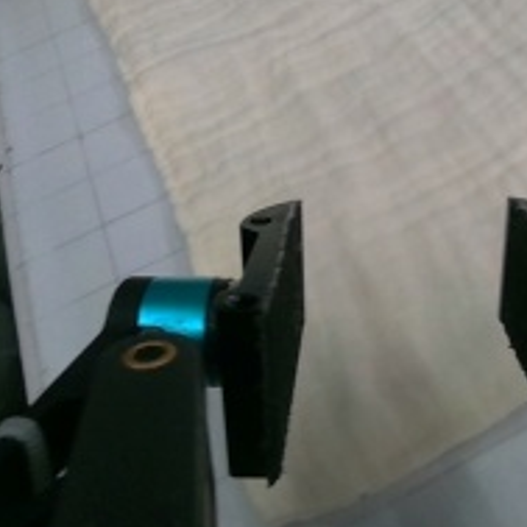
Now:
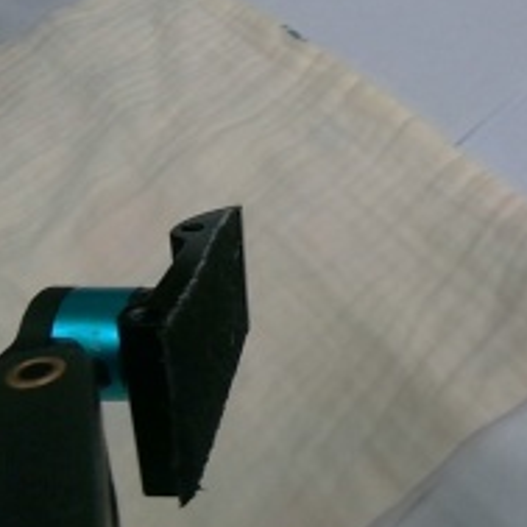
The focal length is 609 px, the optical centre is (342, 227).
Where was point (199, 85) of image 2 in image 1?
out of view
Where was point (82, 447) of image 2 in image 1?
on the gripper
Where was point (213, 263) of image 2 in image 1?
on the gripper
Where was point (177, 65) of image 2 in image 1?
out of view
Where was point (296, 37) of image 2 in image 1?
out of view
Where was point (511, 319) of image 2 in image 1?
out of view
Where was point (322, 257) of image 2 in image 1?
out of view
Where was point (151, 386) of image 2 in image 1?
on the gripper
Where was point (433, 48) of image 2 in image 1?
out of view
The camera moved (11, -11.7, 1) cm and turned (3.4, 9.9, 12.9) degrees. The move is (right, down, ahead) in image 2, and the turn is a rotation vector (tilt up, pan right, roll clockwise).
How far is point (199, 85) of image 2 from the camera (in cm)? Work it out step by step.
In image 1: out of view, so can't triangulate
Estimated depth: about 26.1 cm
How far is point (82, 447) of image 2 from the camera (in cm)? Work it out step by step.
In image 1: it moves with the camera, so can't triangulate
Estimated depth: about 5.5 cm
